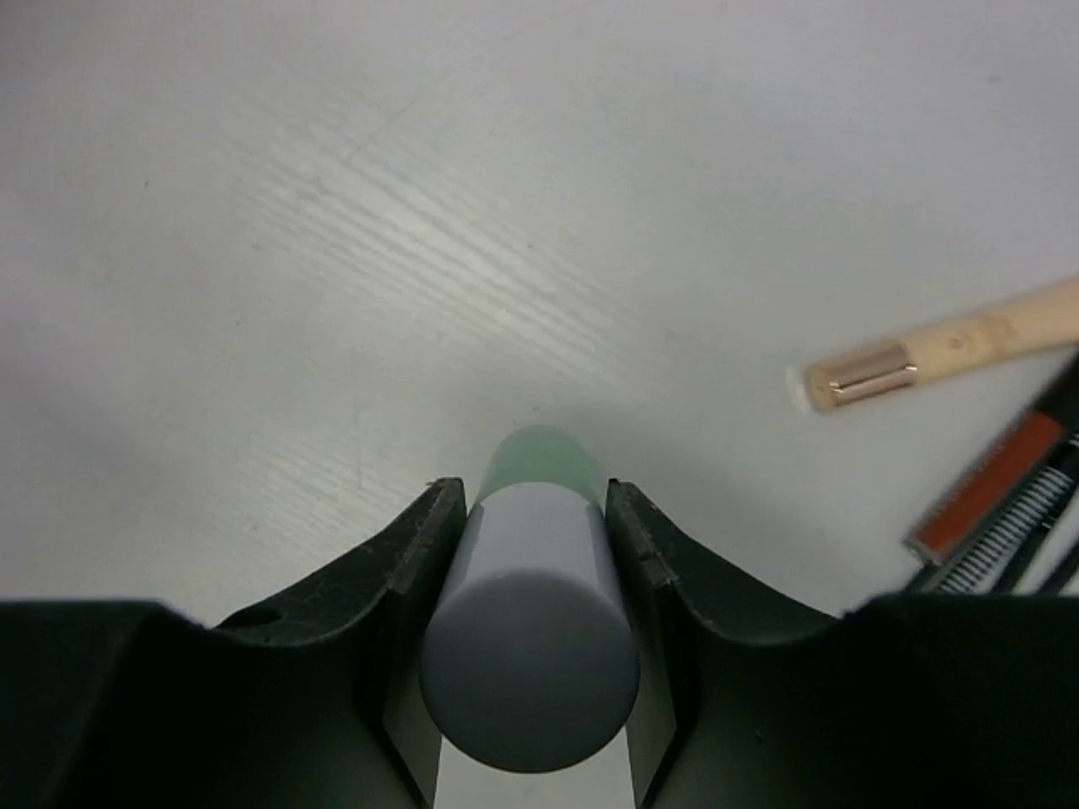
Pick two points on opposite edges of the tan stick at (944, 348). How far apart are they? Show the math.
True size ≈ 1.9 cm
Edges: (936, 323), (954, 374)
Apparent size = √((954 - 936)² + (374 - 323)²) = 54 px
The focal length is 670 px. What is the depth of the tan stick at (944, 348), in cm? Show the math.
Depth = focal length · true size / apparent size = 670 · 1.9 / 54 = 23.6 cm
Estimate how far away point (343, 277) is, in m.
0.223
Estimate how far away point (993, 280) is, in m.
0.234
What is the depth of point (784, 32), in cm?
22.5
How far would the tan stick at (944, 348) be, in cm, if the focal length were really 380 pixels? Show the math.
Depth = focal length · true size / apparent size = 380 · 1.9 / 54 = 13.4 cm
